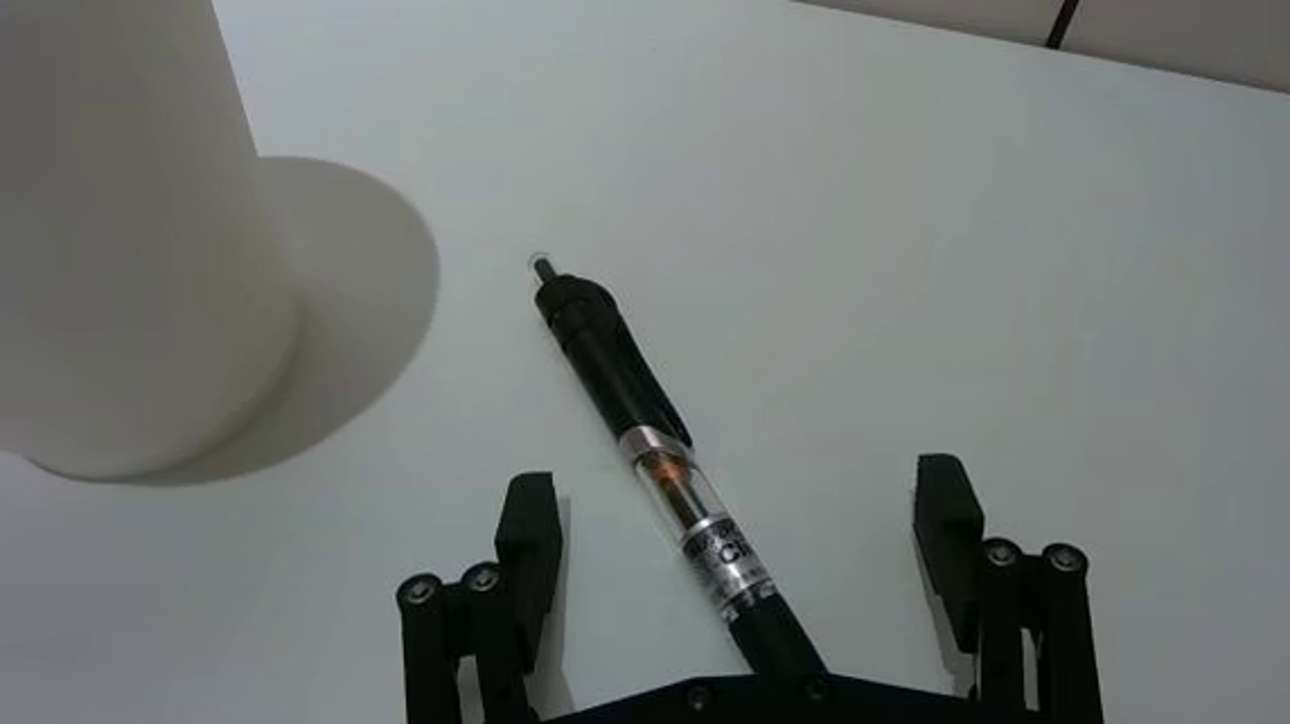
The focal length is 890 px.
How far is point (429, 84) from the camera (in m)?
0.26
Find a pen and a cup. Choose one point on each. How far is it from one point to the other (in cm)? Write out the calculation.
Pen: pixel (582, 319), depth: about 20.4 cm
Cup: pixel (147, 292), depth: about 14.8 cm
Difference in the image plane: about 6.6 cm
Depth difference = 20.4 - 14.8 = 5.6 cm
Straight-line distance = sqrt(difference in the image plane^2 + depth difference^2) = sqrt(6.6^2 + 5.6^2) = 8.7 cm
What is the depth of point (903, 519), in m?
0.20
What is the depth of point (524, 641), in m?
0.14
